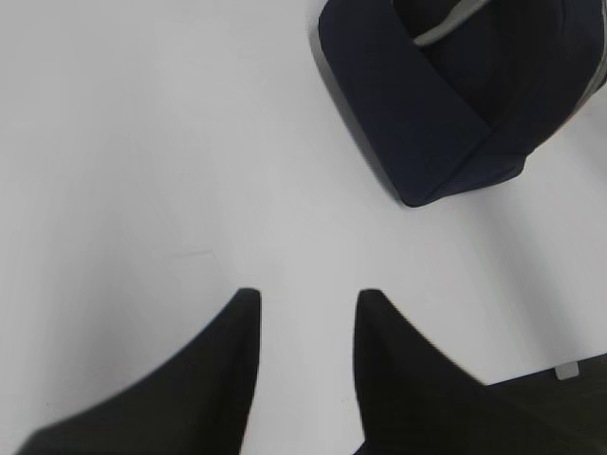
> With a tolerance of 0.05 meters, is the gripper pointed at the navy cloth near (x=453, y=111)? Return a boolean.
false
> Along the gripper's pointing direction, how far is the fingertip plane from the navy cloth near (x=453, y=111)?
0.264 meters
> What's the distance between the gripper's fingertips and the grey strap handle?
0.304 meters
